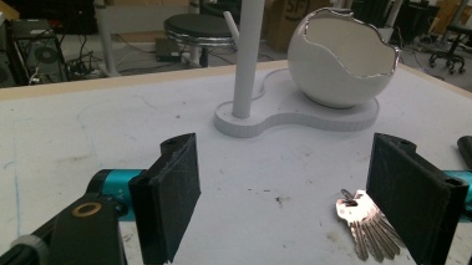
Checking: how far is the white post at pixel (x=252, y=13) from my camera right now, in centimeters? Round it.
24 cm
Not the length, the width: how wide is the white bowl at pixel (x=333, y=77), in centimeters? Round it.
12 cm
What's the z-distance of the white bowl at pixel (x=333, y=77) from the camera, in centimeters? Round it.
31 cm
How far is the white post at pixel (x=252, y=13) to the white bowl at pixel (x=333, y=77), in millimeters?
120 mm
